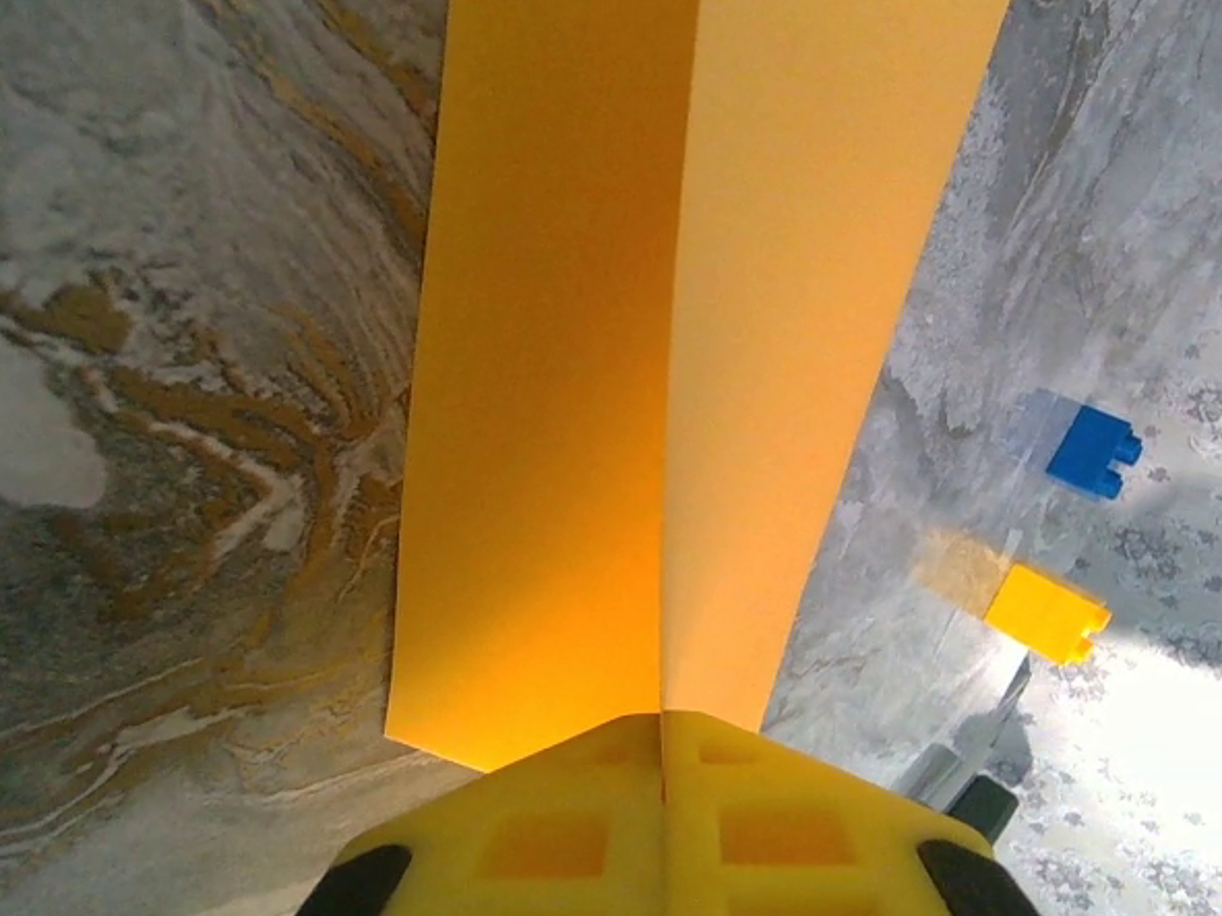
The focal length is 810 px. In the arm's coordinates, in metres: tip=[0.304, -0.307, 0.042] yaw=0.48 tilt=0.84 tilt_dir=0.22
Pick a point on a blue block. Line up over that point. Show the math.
Blue block: at (1101, 441)
Spot straight below the gripper: (590, 703)
Offset right in the picture ≈ 0.275 m
Offset up in the picture ≈ -0.108 m (measured parallel to the ground, though from here the point appears above the landing spot)
Picture right, in the arm's axes = (cos(yaw), sin(yaw)) = (cos(0.48), sin(0.48)) = (0.887, 0.462)
Picture up, in the arm's axes = (-sin(yaw), cos(yaw)) = (-0.462, 0.887)
Move = offset right * picture right + offset up * picture up = 0.275 * (0.887, 0.462) + (-0.108) * (-0.462, 0.887) = (0.294, 0.031) m
Target = tip + move = (0.304, -0.307) + (0.294, 0.031) = (0.598, -0.276) m
Distance to move = sqrt(0.294^2 + 0.031^2) = 0.296 m
Lined up before moving (within 0.02 m)? 0.296 >= 0.02, so no
